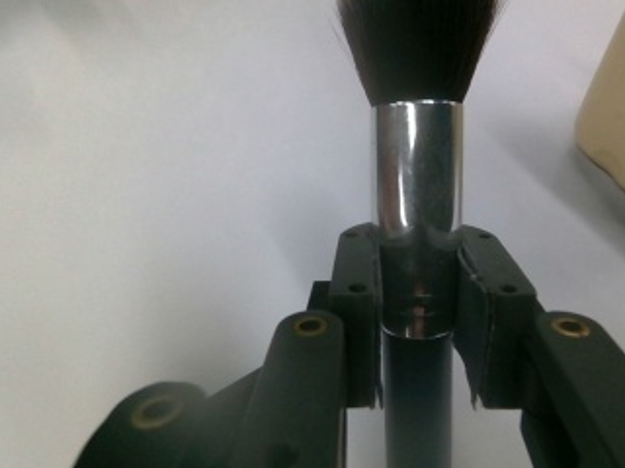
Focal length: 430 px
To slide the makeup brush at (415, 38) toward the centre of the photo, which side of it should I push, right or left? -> right
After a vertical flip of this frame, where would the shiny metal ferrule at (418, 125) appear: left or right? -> right
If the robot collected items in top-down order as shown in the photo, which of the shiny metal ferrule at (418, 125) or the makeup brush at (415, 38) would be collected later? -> the shiny metal ferrule
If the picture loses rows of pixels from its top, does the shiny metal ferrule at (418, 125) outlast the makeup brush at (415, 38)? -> yes
